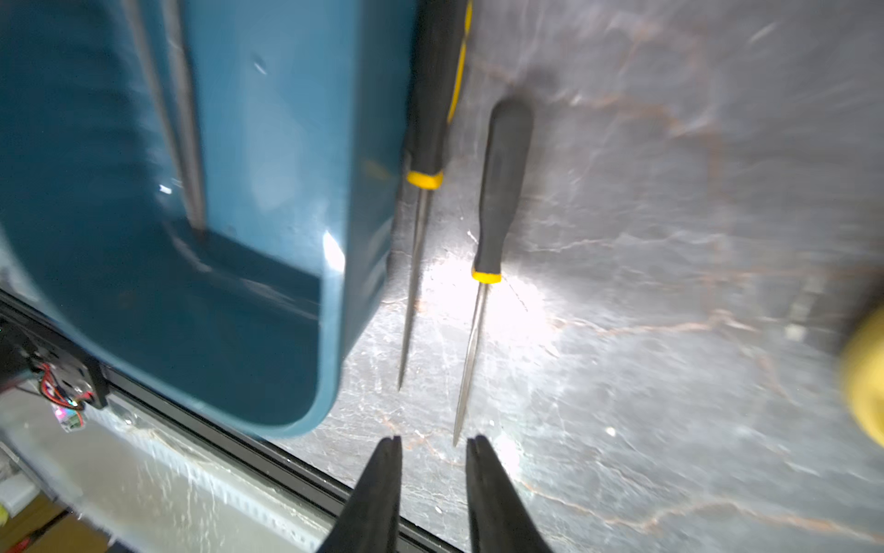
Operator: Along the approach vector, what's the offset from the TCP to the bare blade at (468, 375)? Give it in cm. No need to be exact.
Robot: About 6 cm, forward only.
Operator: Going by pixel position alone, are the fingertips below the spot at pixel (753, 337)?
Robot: Yes.
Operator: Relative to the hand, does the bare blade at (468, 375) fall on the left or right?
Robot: Confirmed: right.
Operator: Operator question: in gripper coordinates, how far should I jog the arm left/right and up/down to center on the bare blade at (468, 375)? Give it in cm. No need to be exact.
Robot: The gripper should go 2 cm to the right and 3 cm down.
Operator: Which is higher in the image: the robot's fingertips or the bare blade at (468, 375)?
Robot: In the image, the bare blade at (468, 375) appears higher than the robot's fingertips.
